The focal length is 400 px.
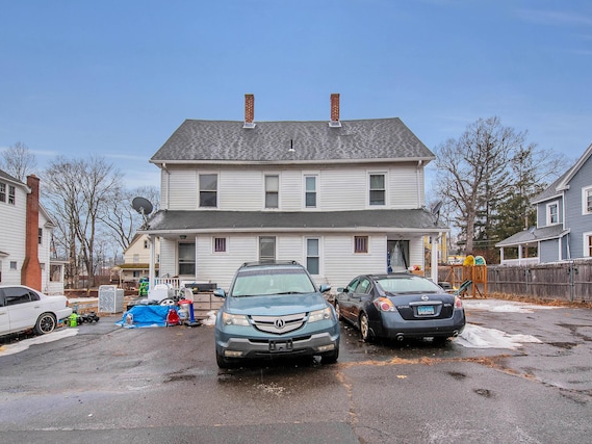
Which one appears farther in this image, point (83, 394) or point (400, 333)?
point (400, 333)

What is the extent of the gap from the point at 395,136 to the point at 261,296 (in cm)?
1379

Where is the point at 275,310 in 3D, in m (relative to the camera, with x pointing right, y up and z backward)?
(-0.31, -1.30, -5.91)

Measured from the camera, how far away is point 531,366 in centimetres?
620

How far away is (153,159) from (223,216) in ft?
12.4

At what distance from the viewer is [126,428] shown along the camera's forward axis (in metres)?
4.12

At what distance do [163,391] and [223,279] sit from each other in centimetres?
1049

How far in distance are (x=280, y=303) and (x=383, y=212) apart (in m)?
11.2

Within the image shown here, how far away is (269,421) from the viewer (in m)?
4.18

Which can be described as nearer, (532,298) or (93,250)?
(532,298)

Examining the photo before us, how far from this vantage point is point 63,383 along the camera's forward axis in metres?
5.96

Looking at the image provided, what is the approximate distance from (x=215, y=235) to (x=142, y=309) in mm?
5020

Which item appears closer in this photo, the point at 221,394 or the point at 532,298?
the point at 221,394

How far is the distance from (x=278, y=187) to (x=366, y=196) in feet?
12.5

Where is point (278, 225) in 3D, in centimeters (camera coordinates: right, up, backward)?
(-70, -12, -1580)

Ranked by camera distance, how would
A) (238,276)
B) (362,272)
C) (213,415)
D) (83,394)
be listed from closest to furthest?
1. (213,415)
2. (83,394)
3. (238,276)
4. (362,272)

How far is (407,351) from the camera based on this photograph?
7.33 meters

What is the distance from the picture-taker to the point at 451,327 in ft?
24.4

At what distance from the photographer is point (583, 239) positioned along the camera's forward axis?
72.2ft

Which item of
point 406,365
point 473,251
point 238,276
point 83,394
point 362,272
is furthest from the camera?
point 473,251

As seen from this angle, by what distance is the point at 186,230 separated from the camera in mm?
15292

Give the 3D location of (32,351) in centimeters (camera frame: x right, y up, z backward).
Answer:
(-560, -277, -852)

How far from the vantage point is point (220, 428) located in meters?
4.03
